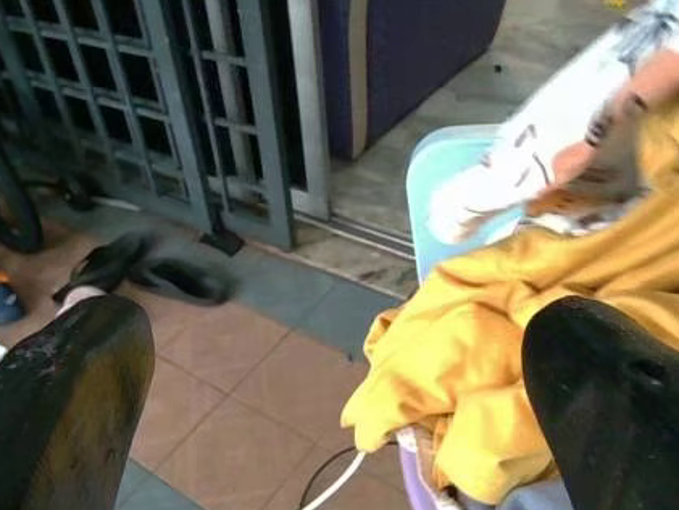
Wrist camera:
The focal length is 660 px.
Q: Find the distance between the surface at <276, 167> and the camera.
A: Its depth is about 1.19 meters.
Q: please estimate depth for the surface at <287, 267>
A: 1.28 meters.
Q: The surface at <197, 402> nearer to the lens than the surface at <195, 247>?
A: yes
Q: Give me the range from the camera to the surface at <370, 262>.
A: It's about 1.28 meters away.
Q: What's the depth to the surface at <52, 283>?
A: Depth: 1.29 meters.
